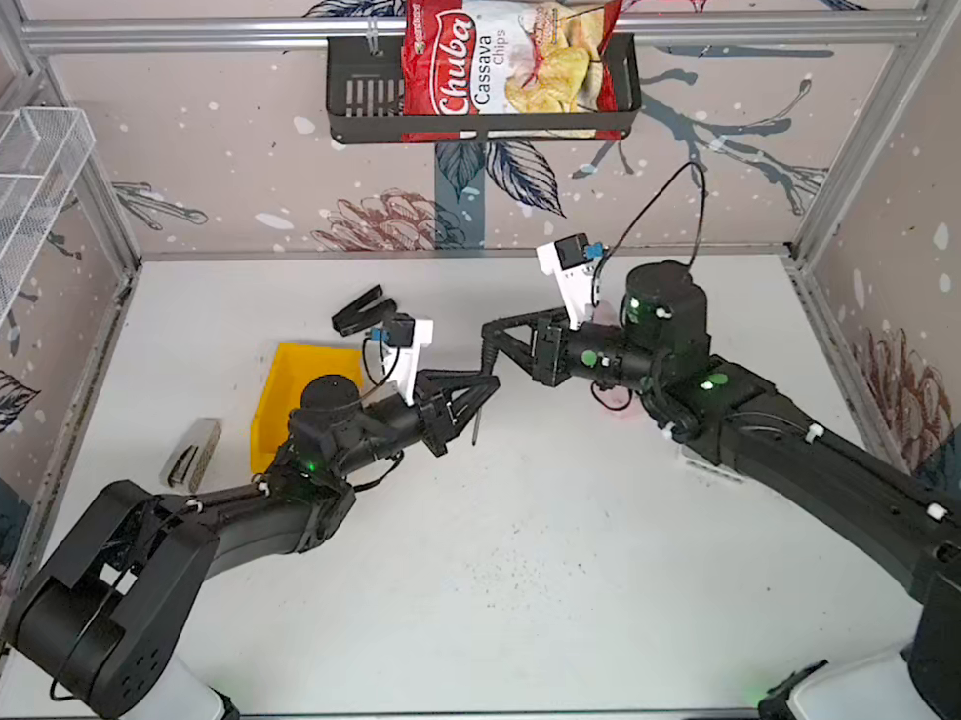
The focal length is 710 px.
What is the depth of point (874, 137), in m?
1.065
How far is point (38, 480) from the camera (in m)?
1.013
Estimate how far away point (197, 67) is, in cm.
102.1
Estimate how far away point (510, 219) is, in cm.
122.4
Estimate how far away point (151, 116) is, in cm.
107.7
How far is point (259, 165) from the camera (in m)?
1.147
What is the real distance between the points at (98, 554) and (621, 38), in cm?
82.2
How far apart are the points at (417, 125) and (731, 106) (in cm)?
50.1
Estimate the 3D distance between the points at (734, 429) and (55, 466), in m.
0.925
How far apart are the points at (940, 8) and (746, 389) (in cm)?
67.2
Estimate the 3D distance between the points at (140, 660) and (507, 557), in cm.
52.9
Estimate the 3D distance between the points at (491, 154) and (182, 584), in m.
0.842
